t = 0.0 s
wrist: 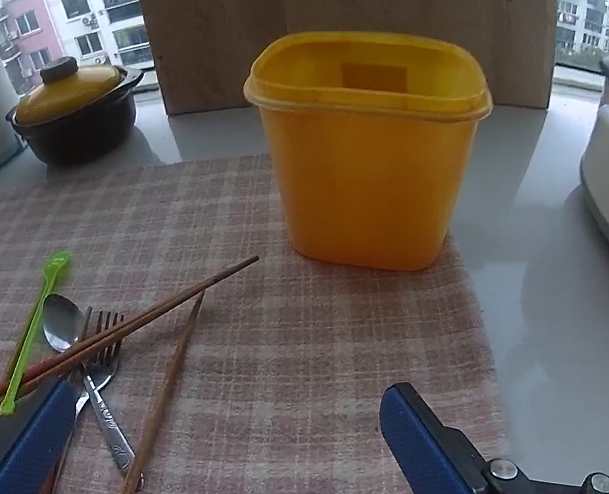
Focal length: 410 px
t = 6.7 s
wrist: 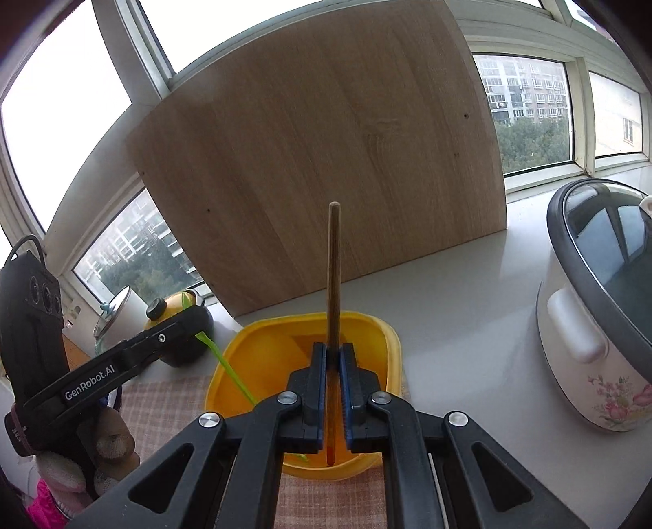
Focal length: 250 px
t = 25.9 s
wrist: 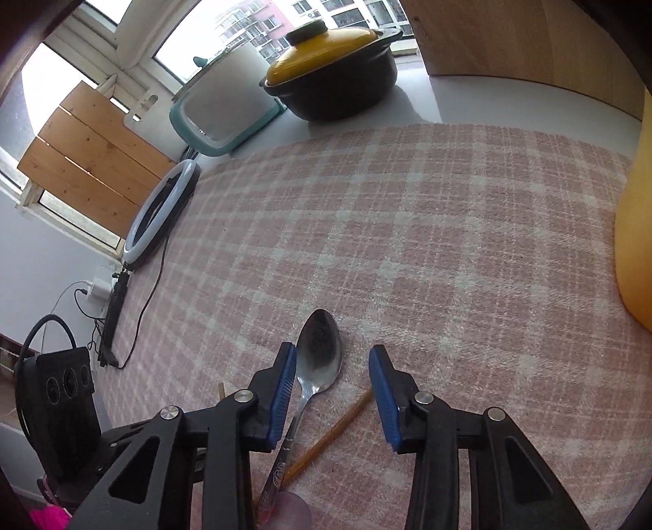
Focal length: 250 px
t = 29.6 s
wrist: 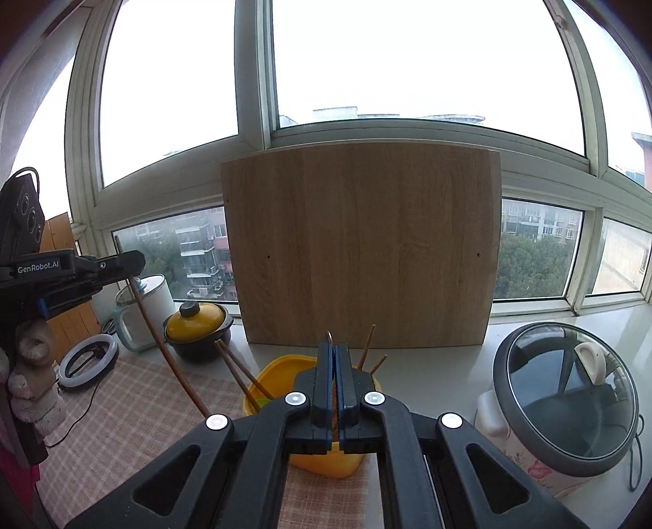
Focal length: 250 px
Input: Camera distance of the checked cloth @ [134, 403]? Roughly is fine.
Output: 0.37 m, roughly.
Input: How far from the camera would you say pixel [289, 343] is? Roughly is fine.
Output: Pixel [289, 343] sits about 0.55 m away.
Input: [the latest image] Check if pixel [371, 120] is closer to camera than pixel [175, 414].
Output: no
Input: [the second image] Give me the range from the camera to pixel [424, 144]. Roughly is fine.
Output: Depth: 0.29 m.
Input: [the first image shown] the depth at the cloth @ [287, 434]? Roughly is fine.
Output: 0.22 m.
